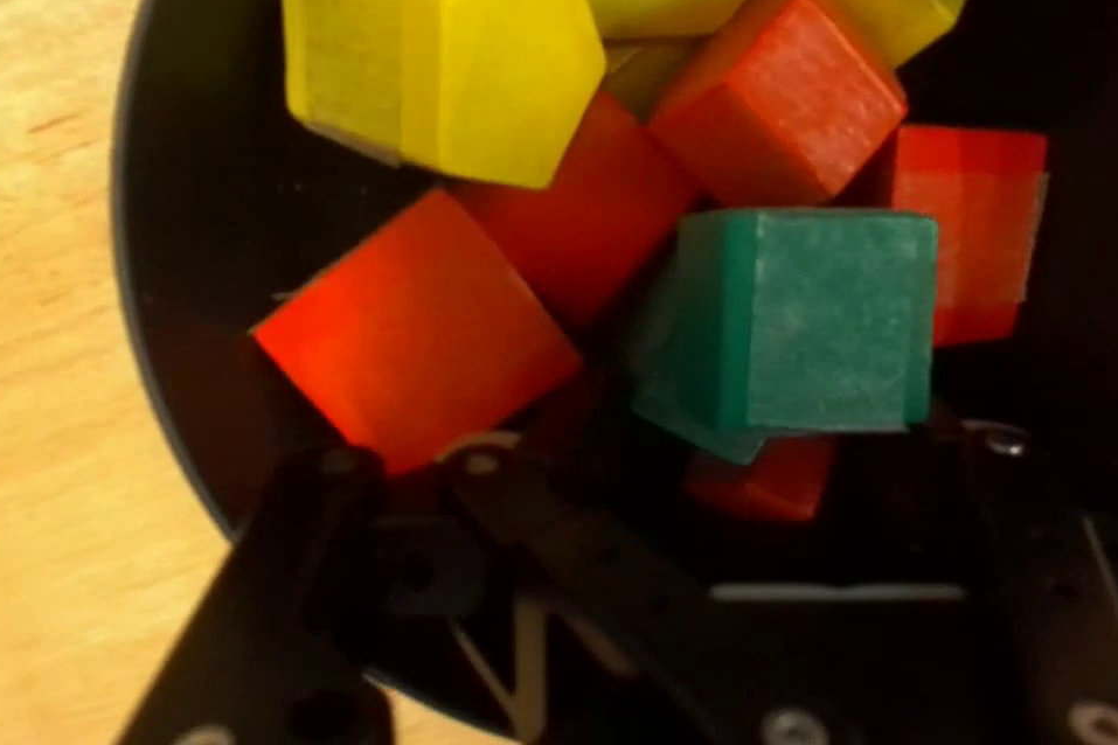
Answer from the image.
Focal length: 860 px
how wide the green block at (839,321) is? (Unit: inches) 1.5 inches
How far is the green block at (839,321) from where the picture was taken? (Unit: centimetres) 11.9 centimetres
